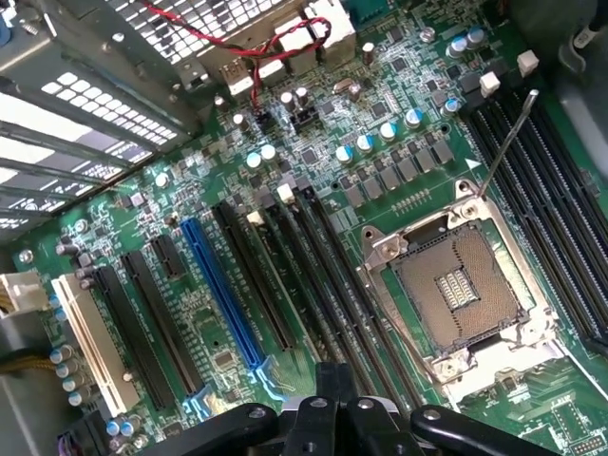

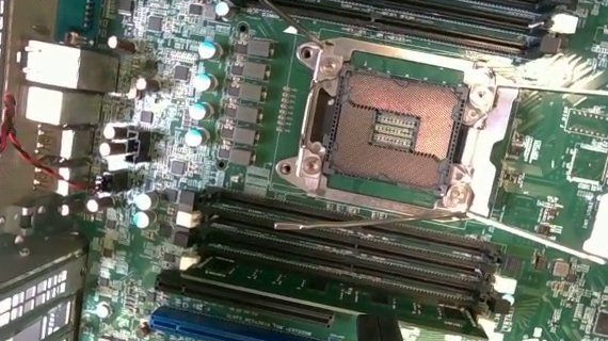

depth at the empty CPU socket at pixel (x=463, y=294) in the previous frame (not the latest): 202 millimeters
